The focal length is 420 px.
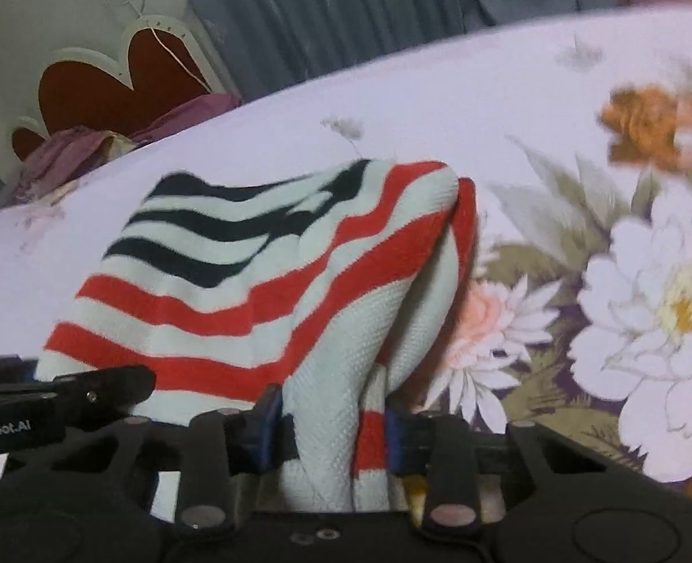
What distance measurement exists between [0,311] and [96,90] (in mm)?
1501

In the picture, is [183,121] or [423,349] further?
[183,121]

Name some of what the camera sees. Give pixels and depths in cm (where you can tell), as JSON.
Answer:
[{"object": "garment", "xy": [254, 278]}, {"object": "red scalloped headboard", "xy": [112, 90], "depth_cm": 148.9}, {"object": "bedsheet", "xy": [682, 307], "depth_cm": 13.9}]

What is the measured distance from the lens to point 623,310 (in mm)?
152

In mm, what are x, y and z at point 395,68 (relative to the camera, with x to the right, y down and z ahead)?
(53, -224, 403)

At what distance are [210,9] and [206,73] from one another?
272mm

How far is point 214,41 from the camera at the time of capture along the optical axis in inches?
51.67

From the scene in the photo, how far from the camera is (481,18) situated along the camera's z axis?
1117 millimetres

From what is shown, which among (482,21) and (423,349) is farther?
(482,21)

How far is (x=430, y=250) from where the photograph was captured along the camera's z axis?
144 millimetres

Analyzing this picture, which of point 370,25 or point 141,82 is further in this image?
point 141,82

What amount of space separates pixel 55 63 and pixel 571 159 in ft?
6.829

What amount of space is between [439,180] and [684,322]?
12.2 centimetres

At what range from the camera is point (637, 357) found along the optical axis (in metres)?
0.137

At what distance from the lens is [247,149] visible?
0.400 metres

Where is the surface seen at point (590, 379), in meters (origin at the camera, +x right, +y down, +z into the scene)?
(0.095, 0.037, 0.142)

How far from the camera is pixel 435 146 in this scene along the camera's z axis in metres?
0.281

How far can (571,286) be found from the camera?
0.171m
